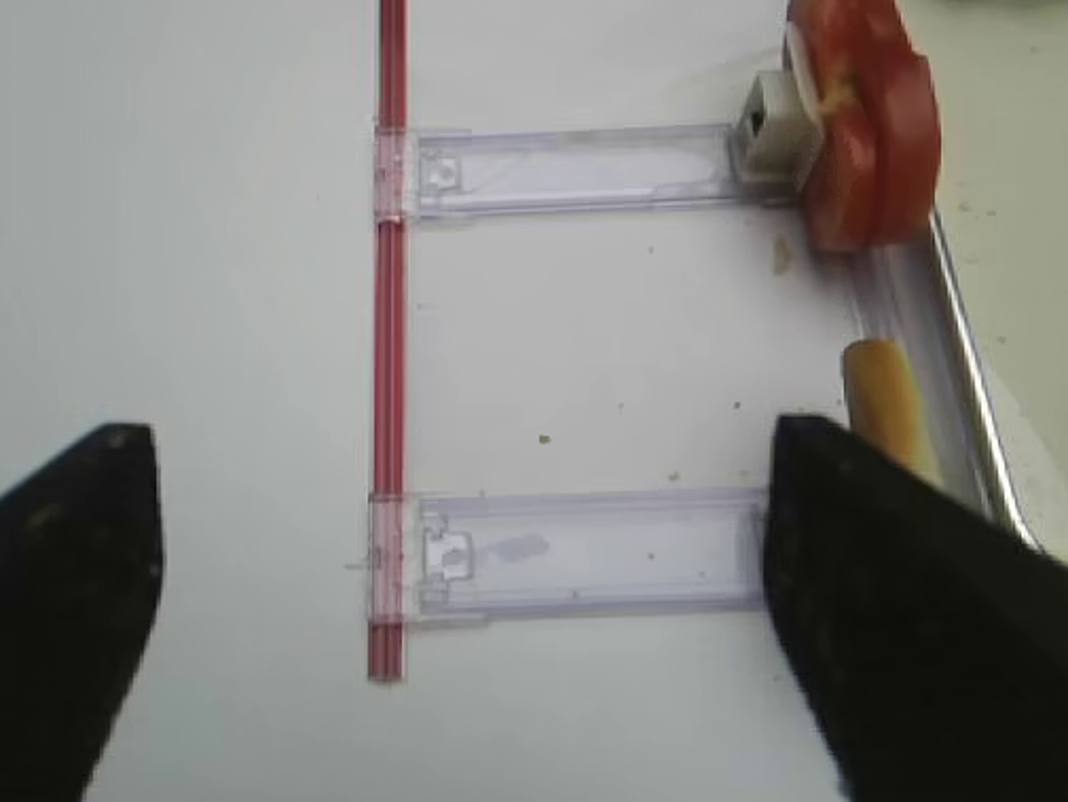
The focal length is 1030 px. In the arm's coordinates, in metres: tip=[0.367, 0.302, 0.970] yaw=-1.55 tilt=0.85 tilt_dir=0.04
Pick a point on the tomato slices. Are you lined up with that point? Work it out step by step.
Tomato slices: at (868, 142)
Going straight down, the gripper lands at: (472, 671)
Offset right in the image: about 0.123 m
Offset up in the image: about 0.140 m
Image right, in the arm's axes = (cos(yaw), sin(yaw)) = (cos(-1.55), sin(-1.55)) = (0.021, -1.000)
Image up, in the arm's axes = (-sin(yaw), cos(yaw)) = (1.000, 0.021)
Move = offset right * image right + offset up * image up = 0.123 * (0.021, -1.000) + 0.140 * (1.000, 0.021) = (0.143, -0.120) m
Target = tip + move = (0.367, 0.302) + (0.143, -0.120) = (0.510, 0.182) m
Length of the move = sqrt(0.143^2 + (-0.120)^2) = 0.187 m
Lined up (within 0.02 m)? 0.187 >= 0.02, so no
